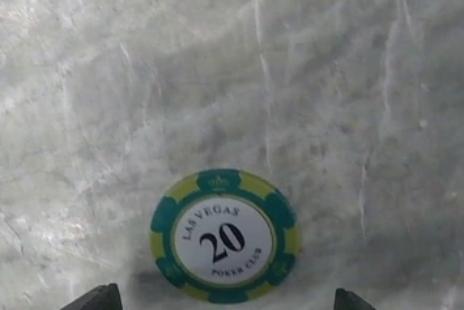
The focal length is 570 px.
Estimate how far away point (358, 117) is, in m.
0.137
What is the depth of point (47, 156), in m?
0.144
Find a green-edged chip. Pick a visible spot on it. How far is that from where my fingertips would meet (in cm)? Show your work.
Where the fingertips would meet: at (224, 301), depth ≈ 14.9 cm
Green-edged chip: at (224, 232), depth ≈ 15.2 cm
Ahead = object depth - fingertip depth = 15.2 - 14.9 = 0.3 cm
Right of the fingertips ≈ 0.0 cm
Down from the fingertips ≈ -1.8 cm
Straight-line distance = sqrt(ahead^2 + right^2 + down^2) = sqrt(0.3^2 + 0.0^2 + (-1.8)^2) = 1.8 cm
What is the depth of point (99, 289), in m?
0.138
